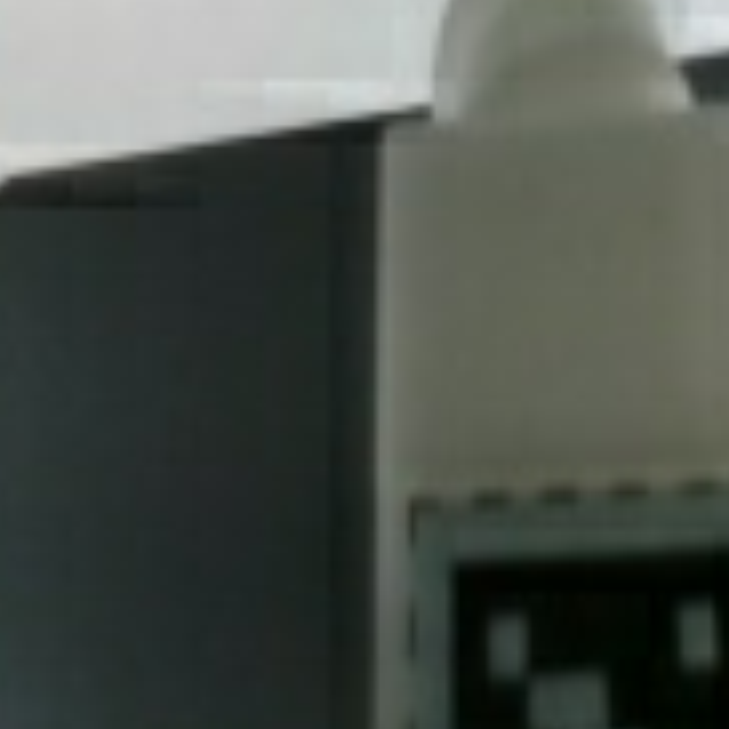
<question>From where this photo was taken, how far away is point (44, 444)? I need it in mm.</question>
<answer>278</answer>
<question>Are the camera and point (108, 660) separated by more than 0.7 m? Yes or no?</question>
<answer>No</answer>
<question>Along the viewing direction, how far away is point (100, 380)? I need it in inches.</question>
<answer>10.6</answer>
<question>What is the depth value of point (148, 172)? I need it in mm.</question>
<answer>245</answer>
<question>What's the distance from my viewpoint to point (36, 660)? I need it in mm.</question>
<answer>308</answer>
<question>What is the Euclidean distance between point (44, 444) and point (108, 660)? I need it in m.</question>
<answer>0.043</answer>
